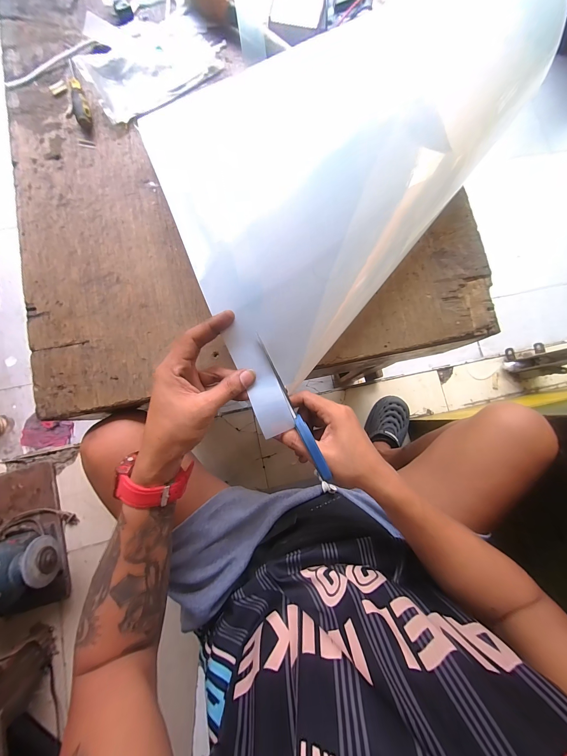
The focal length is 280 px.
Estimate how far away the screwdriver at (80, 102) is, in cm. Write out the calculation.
Edges: (69, 59), (88, 135)
Physical span parallel to the image plane: about 10.9 cm
Span in pixels = sqrt((88 - 69)^2 + (135 - 59)^2) = 78 px
Depth = focal length * physical span / span in pixels = 280 * 10.9 / 78 = 39.1 cm
